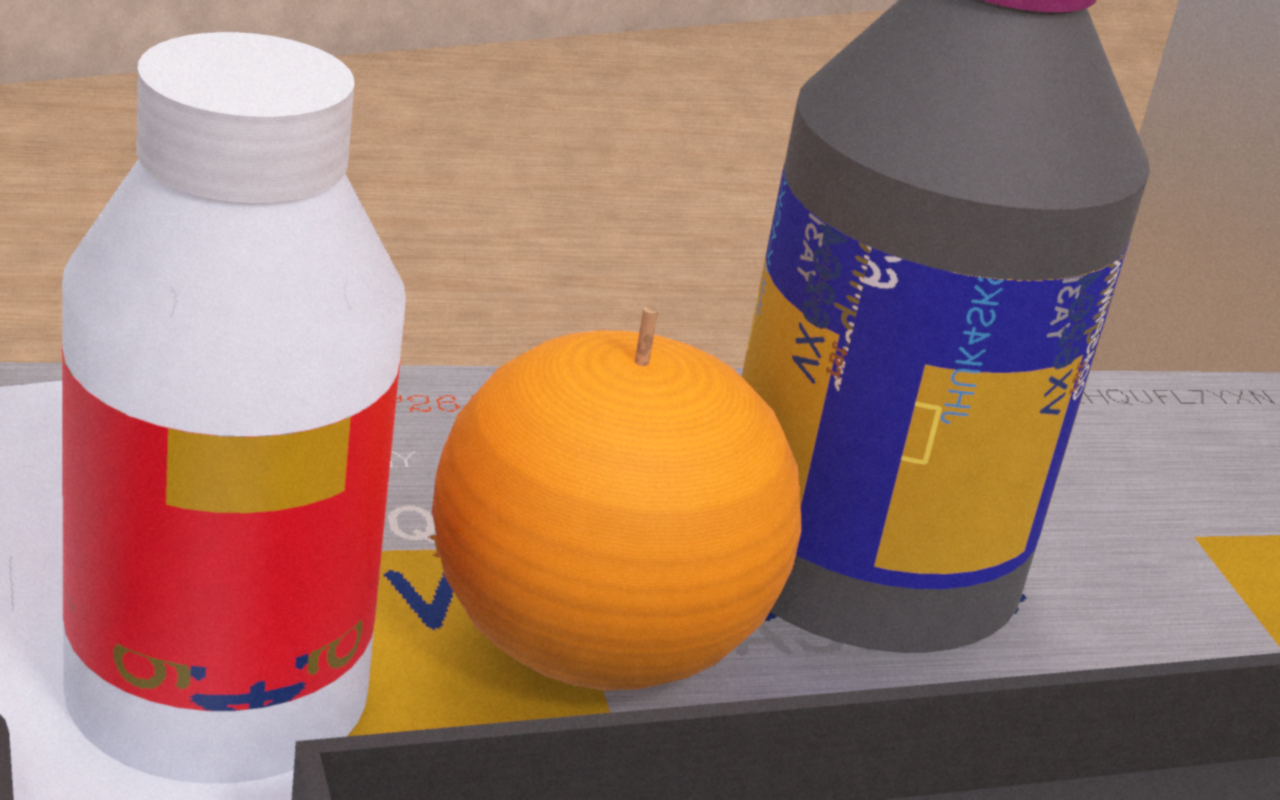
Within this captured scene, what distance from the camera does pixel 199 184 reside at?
27.4 centimetres

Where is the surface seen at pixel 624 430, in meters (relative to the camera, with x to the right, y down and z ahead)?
(-0.002, 0.005, 0.320)

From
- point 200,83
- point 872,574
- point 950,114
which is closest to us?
point 200,83

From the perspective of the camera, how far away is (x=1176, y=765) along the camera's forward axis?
0.350m

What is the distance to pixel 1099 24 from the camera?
3.667m

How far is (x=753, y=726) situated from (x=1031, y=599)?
10.1cm

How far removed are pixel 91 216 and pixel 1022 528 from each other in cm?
222.7

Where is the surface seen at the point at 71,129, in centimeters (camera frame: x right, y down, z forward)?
(-75.9, -36.1, 265.4)

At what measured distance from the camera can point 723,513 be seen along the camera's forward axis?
1.051 feet

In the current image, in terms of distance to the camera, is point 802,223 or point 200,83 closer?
point 200,83

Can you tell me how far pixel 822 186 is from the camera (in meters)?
0.340

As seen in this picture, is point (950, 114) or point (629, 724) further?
point (950, 114)

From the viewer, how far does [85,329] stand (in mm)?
283

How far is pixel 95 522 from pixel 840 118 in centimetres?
13.9

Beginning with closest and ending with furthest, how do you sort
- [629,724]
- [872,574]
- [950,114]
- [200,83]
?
1. [200,83]
2. [629,724]
3. [950,114]
4. [872,574]

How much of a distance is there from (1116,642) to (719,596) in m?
0.102

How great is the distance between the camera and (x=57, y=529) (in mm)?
367

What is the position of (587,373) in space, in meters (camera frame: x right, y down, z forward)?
(-0.009, -0.004, 0.329)

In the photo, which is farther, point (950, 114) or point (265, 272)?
point (950, 114)

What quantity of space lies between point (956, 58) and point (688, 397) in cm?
7.1

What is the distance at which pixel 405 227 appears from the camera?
8.367 feet

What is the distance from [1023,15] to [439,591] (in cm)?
14.7

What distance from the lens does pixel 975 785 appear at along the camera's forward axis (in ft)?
1.104
